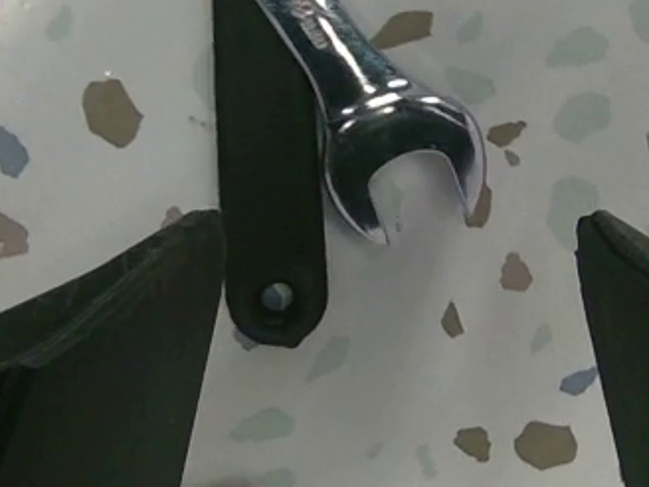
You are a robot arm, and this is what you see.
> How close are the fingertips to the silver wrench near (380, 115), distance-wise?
The Euclidean distance from the gripper fingertips to the silver wrench near (380, 115) is 1.5 in.
